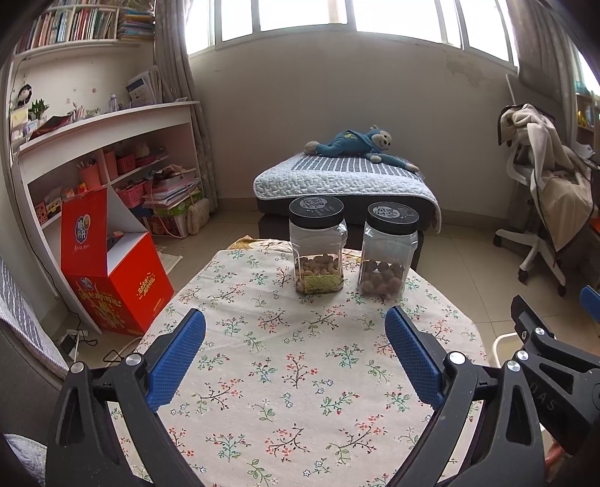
What's the distance to the surface at x=225, y=135 from the camera position (m)?
Answer: 1.208
Camera distance of the surface at x=175, y=173 (m)?
Answer: 1.066
For this image, determine the depth of the surface at x=148, y=125. (Unit: m)
Answer: 0.780
From the camera, how far is the surface at x=125, y=175 (m)?
Answer: 0.926
